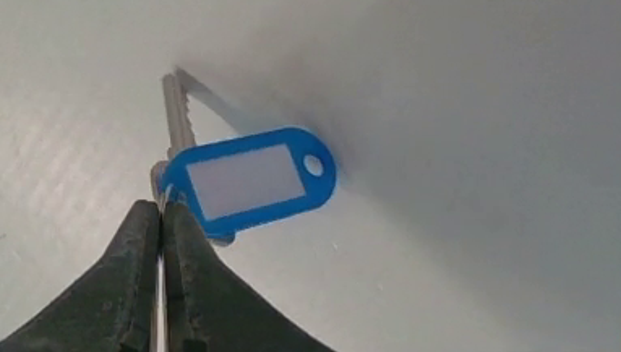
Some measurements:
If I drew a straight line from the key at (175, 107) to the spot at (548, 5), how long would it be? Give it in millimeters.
Somewhere around 95 millimeters.
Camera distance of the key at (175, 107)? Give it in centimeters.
It's roughly 18.9 centimeters from the lens.
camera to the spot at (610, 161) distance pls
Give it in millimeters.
178 millimeters from the camera.
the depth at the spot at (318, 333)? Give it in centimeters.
I'd say 19.8 centimeters.
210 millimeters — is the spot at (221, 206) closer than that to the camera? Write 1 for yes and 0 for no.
1
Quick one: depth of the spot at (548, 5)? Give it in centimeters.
Maybe 17.5 centimeters.
